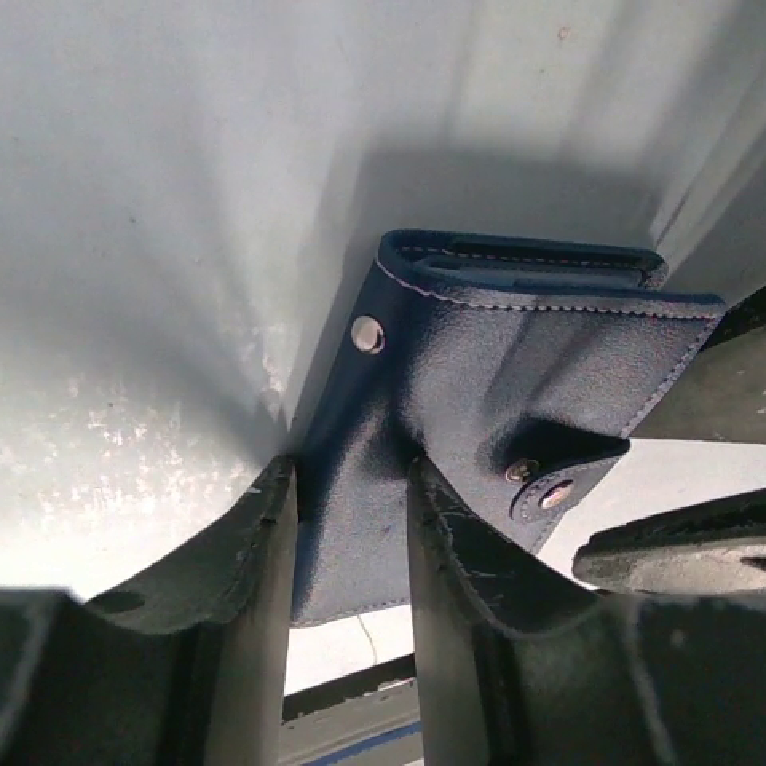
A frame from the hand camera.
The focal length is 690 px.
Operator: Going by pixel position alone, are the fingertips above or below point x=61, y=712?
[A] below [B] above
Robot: [B]
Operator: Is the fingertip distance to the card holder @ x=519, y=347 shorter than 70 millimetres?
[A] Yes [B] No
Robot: [A]
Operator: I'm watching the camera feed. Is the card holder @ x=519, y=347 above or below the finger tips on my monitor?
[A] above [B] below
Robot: [A]
